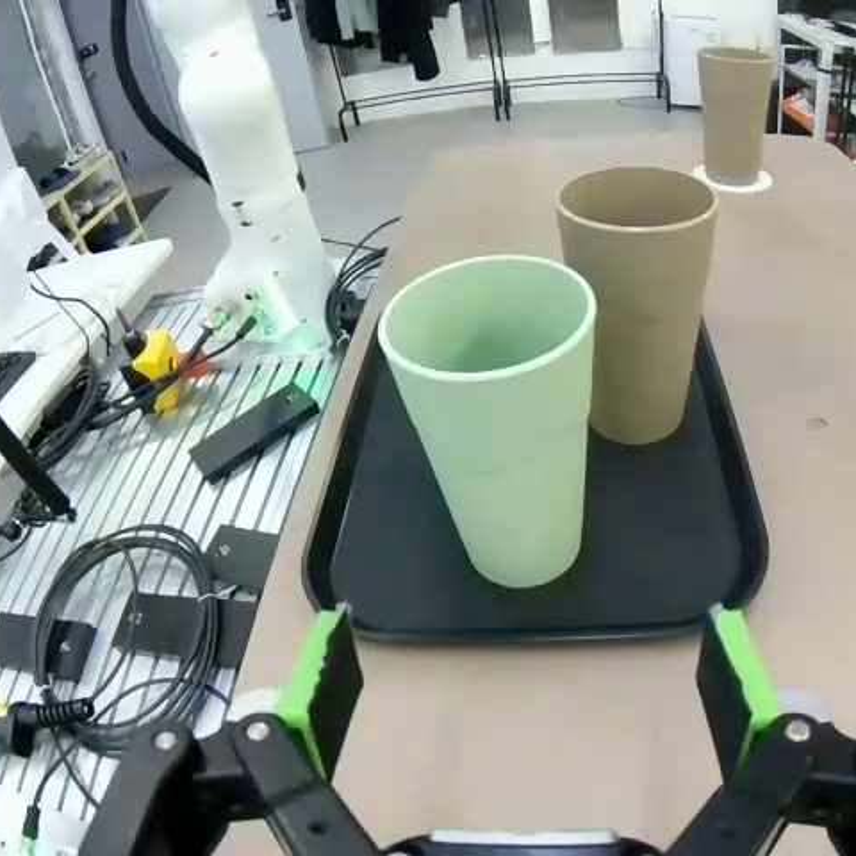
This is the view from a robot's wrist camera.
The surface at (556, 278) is 16 centimeters above the work surface.
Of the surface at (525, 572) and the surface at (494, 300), the surface at (525, 572) is lower.
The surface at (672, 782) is 0 centimeters above the work surface.
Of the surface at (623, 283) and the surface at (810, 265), the surface at (810, 265) is lower.
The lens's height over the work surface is 30 centimeters.
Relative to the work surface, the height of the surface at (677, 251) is 15 centimeters.
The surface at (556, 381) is 15 centimeters above the work surface.
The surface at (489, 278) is 15 centimeters above the work surface.
